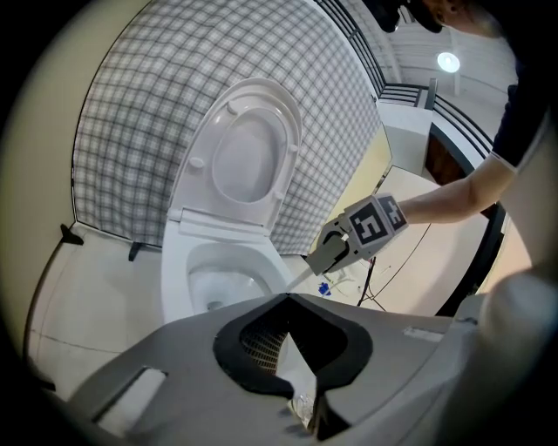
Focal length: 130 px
> What's the range from the camera to the bowl located at (179, 260)? No need to be exact.
0.24 m
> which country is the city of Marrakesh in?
Morocco
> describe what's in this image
A fisheye wrist-camera view of a white toilet with its lid up in front of a plaid backdrop, with a gripper in the foreground and a person's arm at the right near another gripper with a black-and-white marker.
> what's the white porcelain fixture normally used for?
It's a toilet, used for disposing of human waste by flushing it away.
> how far is it the point at (362, 271) to the bowl located at (179, 260)
No need to be exact.
1.36 m
